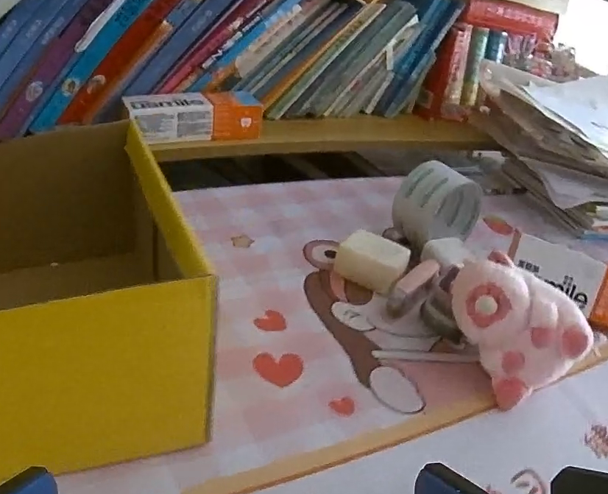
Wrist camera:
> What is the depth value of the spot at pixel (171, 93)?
It's 58.7 cm away.
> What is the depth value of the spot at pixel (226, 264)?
It's 45.7 cm away.
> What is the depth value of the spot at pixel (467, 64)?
It's 79.5 cm away.
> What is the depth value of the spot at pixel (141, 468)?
It's 27.6 cm away.
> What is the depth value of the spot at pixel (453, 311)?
It's 36.8 cm away.
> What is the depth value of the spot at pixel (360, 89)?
It's 70.1 cm away.
